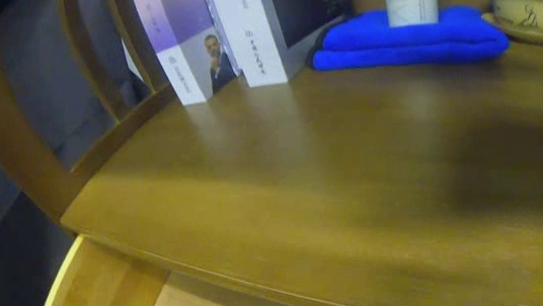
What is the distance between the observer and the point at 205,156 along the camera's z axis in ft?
0.70

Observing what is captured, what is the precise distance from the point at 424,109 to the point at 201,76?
0.19 meters

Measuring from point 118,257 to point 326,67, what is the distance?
0.24 meters

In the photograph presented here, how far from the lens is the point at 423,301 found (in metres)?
0.08

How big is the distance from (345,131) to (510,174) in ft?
0.29

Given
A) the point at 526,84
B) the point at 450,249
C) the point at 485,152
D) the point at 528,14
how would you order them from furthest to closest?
the point at 528,14
the point at 526,84
the point at 485,152
the point at 450,249

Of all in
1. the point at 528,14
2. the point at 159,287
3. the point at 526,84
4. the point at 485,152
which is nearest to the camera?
the point at 485,152

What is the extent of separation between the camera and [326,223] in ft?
0.42

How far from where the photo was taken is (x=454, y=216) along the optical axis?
0.10 meters

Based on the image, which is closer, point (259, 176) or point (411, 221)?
point (411, 221)

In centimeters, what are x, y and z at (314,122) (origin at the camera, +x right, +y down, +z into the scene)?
(2.4, -2.1, 19.7)

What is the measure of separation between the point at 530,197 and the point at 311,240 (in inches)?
3.52

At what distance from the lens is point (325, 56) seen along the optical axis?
24.9 centimetres

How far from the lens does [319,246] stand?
120 millimetres

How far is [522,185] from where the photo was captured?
0.341ft

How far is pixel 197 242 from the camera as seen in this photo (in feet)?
0.50

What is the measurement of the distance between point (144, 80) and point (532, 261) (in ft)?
1.14

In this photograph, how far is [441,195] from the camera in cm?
11.7

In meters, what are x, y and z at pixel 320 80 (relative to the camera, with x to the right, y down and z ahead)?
(0.032, -0.063, 0.246)

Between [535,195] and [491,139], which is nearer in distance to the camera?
[535,195]

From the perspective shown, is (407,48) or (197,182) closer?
(197,182)

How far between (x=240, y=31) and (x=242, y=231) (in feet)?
0.57

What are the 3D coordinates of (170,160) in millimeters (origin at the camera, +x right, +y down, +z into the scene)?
(-72, 1, 232)
